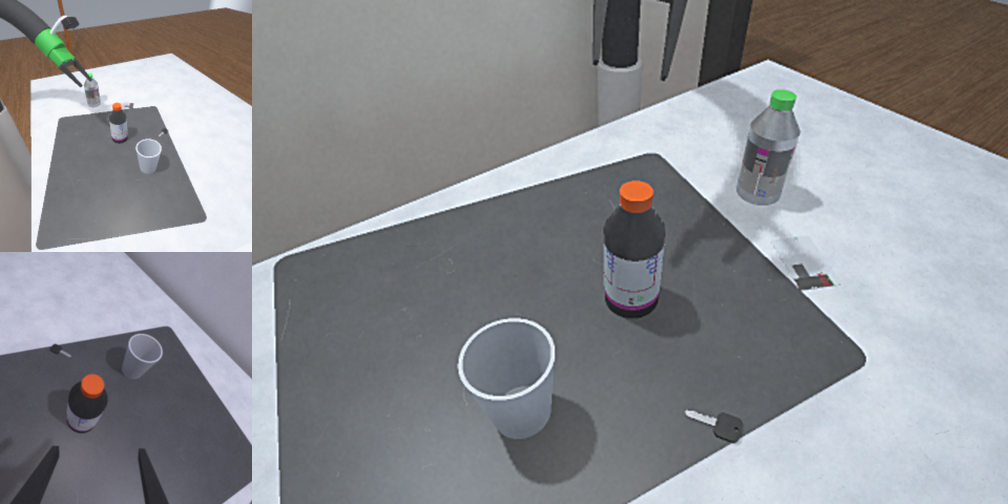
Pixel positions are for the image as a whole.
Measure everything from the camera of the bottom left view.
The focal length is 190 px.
**Question:** camera to the key seen at x=58, y=350 distance pls
[cm] Number only.
**Answer:** 42.9

**Question:** camera to the cup seen at x=143, y=351 distance pls
[cm] Number only.
**Answer:** 44.5

**Question:** camera to the surface at x=132, y=440 distance pls
[cm] Number only.
**Answer:** 38.4

